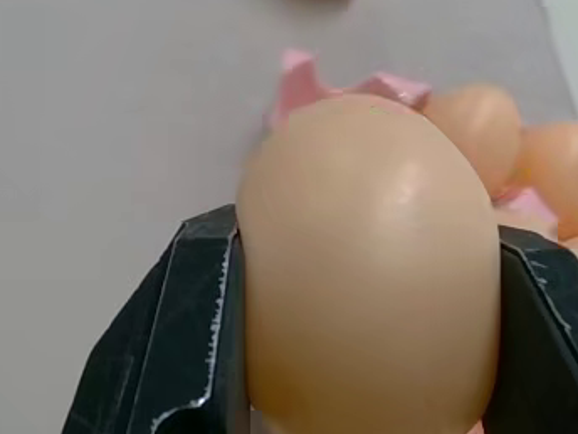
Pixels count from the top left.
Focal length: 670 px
Distance from camera to the spot at pixel <454, 24> minus distance to the spot at pixel <353, 249>: what is it? I need it in centimetres. -> 25
How far off is the egg at <367, 280> from whoever took this picture? I need it in centimetres. -> 8
what is distance of the spot at pixel <498, 364> to the camera
I need it in centimetres. -> 8
Range to the spot at pixel <437, 164>? I need it in centimetres. -> 9
what is distance of the spot at pixel <417, 357> to the camera
I need it in centimetres. -> 8
Depth to the spot at pixel <350, 214>, please. I need it in centimetres. -> 8
distance from camera to the spot at pixel <310, 305>? I need it in centimetres. -> 8
dist the spot at pixel <350, 214> to the spot at pixel <498, 364>? I need it in centimetres. -> 3
